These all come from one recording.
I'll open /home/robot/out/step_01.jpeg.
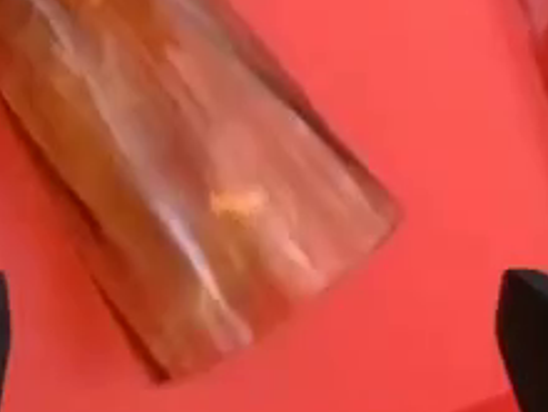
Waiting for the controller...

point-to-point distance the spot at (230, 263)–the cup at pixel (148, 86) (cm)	5
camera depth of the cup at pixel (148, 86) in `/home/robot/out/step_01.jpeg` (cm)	19
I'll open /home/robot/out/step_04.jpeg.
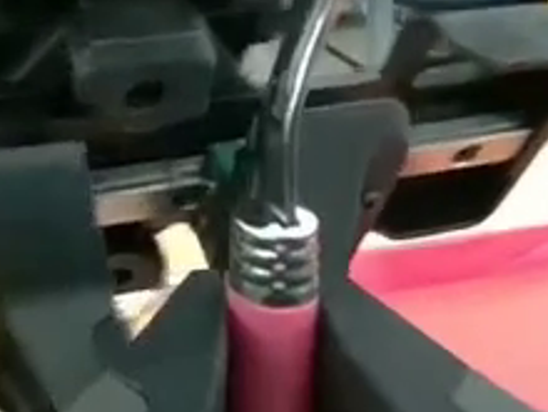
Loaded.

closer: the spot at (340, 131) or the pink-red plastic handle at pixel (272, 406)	pink-red plastic handle at pixel (272, 406)
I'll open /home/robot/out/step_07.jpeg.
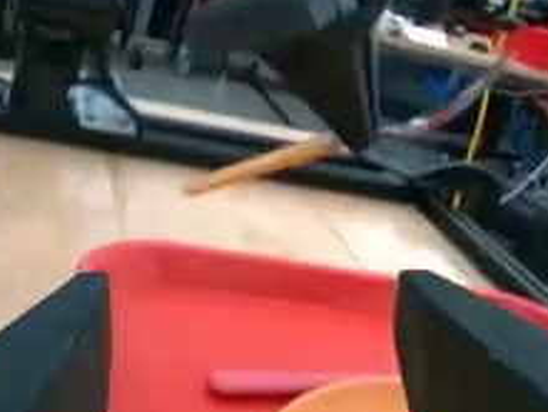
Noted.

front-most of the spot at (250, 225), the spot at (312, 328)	spot at (312, 328)
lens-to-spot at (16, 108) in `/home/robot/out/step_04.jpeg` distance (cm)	13
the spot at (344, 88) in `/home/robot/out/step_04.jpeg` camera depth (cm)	16
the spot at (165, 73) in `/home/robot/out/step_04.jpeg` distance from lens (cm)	13
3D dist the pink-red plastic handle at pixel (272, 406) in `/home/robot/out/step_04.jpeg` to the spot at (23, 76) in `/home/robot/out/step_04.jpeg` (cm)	8
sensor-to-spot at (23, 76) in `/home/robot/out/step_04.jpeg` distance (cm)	14
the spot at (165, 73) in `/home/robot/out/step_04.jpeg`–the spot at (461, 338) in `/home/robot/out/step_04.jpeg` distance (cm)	33
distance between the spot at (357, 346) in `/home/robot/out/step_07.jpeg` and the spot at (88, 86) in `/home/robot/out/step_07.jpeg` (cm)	34
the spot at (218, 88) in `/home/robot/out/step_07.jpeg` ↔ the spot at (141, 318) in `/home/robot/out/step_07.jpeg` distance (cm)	348
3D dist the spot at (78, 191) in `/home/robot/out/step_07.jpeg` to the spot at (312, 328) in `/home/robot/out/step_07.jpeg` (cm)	20
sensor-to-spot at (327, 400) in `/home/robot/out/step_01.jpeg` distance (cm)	29
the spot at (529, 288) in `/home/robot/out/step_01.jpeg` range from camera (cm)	10
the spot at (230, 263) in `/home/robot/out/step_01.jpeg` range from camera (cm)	20
